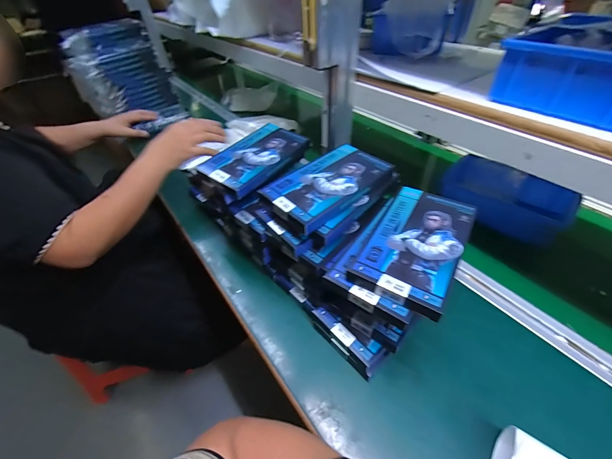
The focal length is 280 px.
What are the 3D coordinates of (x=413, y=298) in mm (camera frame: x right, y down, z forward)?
(101, 65, 259)

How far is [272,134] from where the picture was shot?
0.468 metres

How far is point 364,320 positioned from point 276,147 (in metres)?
0.290

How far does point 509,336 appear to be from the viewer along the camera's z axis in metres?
0.371

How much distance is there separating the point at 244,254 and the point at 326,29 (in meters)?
0.367

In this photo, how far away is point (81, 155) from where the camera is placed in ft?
2.544

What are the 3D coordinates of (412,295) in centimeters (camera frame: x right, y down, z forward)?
(10.0, 6.2, 26.0)

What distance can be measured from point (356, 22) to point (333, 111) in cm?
12.7

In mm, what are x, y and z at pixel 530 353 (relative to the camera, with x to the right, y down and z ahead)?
(288, 159, 356)

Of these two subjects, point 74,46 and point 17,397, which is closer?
point 74,46

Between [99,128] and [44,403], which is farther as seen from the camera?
[44,403]

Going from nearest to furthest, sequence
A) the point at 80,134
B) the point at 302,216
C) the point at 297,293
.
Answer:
1. the point at 302,216
2. the point at 297,293
3. the point at 80,134

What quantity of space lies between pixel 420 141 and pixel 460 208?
47.7 centimetres

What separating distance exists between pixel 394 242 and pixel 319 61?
28.9cm

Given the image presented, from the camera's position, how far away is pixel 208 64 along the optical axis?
1468mm

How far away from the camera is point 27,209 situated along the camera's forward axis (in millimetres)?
439

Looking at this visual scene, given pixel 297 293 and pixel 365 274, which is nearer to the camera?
pixel 365 274

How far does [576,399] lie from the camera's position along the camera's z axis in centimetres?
32.8

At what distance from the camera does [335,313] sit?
1.187 ft

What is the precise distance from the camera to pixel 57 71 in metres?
1.718

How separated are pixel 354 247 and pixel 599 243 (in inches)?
18.39

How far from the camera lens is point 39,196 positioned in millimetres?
440

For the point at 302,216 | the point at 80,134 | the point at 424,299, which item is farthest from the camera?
the point at 80,134
